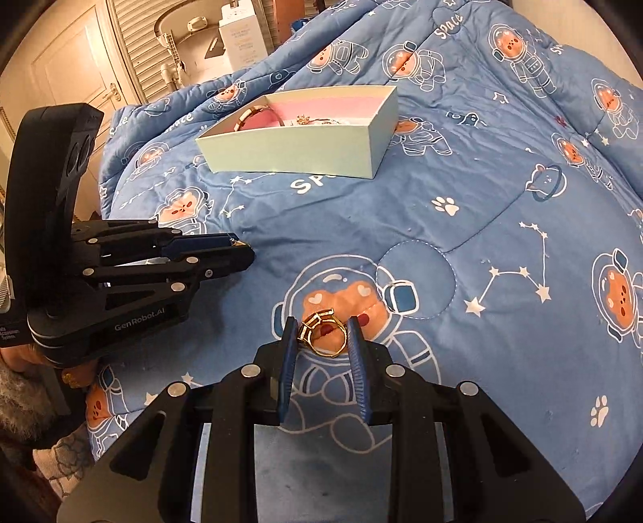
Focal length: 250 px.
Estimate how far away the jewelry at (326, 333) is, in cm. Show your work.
Real span ≈ 2.2 cm
Edges: (307, 347), (342, 323)
Apparent span = sqrt((342 - 307)^2 + (347 - 323)^2) = 42 px
Depth = focal length * real span / apparent span = 250 * 2.2 / 42 = 13.1 cm
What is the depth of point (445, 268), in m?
0.137
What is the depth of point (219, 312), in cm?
14.0
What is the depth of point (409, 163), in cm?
20.4
